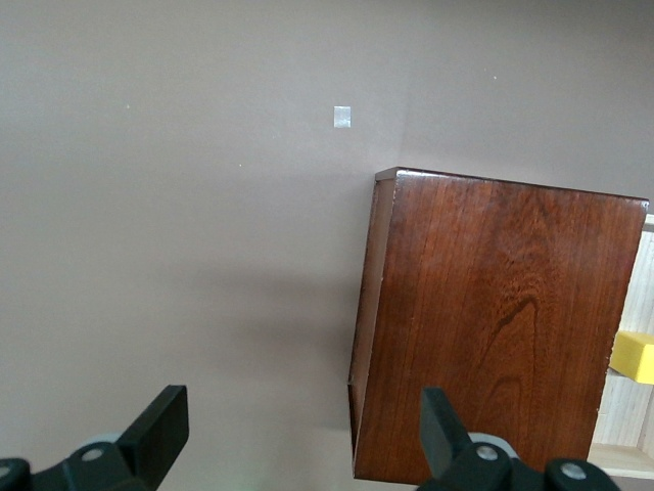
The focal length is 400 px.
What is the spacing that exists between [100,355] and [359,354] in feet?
1.395

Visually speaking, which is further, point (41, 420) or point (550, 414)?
point (41, 420)

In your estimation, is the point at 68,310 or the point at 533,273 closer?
the point at 533,273

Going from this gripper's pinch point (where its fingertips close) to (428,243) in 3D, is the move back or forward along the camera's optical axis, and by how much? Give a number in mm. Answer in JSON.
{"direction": "forward", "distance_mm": 233}

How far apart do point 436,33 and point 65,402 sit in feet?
2.684

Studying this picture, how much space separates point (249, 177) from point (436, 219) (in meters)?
0.312

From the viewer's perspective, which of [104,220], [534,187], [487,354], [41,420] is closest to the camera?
[534,187]

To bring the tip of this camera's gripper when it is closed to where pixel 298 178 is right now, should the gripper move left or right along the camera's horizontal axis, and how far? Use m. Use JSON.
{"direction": "left", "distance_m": 0.037}

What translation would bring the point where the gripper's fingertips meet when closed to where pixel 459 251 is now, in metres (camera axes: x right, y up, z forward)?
(0.140, 0.061, 0.234)

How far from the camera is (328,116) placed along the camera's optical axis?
0.581 metres

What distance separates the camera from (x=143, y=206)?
600 mm

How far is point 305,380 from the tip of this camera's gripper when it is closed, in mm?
500

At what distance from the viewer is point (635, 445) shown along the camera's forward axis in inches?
21.15

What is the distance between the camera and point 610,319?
16.15 inches

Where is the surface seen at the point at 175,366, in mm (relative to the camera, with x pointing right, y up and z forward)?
(-251, -189, 638)

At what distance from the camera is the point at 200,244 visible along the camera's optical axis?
609 mm

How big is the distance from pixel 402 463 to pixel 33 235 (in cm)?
62.1

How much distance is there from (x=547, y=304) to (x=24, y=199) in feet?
2.393

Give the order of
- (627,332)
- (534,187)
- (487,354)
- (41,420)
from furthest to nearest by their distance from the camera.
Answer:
1. (41,420)
2. (627,332)
3. (487,354)
4. (534,187)

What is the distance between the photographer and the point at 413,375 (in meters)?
0.419

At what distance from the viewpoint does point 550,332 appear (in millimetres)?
413

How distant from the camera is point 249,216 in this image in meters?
0.603

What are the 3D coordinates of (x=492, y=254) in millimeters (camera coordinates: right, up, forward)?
(164, -4, 399)

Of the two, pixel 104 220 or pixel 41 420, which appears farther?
pixel 41 420

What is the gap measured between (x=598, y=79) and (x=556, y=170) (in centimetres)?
14.0

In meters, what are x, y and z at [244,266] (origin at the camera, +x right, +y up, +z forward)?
(-0.132, -0.025, 0.614)

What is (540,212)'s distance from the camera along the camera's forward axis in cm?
39.3
